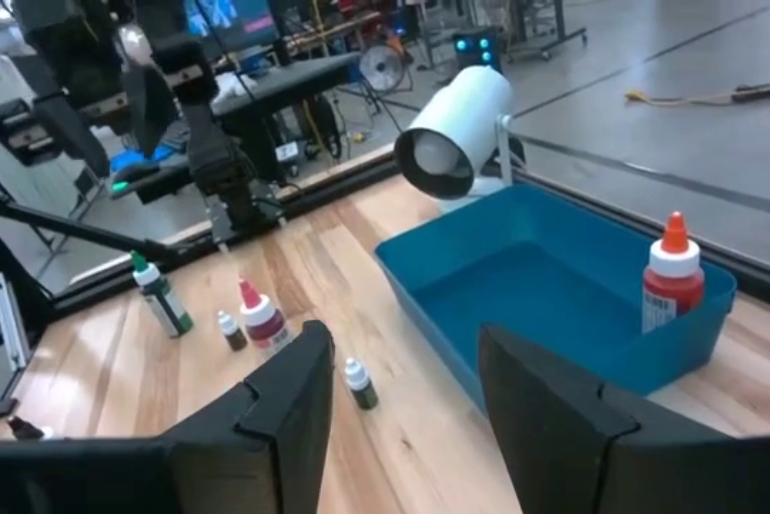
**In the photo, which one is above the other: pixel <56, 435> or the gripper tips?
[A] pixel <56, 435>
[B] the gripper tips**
[B]

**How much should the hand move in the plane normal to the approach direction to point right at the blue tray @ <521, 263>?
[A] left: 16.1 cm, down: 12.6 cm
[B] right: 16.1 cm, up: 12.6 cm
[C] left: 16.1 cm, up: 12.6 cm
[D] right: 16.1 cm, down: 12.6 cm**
[D]

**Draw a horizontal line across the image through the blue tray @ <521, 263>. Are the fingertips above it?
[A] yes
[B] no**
[B]

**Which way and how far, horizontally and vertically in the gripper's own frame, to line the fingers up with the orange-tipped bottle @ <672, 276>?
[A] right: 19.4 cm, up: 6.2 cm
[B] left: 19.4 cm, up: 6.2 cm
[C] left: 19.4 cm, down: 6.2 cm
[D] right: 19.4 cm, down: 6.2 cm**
[D]

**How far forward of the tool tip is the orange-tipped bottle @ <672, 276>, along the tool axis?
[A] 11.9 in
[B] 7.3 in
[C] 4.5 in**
[B]

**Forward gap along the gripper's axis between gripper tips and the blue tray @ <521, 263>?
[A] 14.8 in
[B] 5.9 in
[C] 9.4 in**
[A]

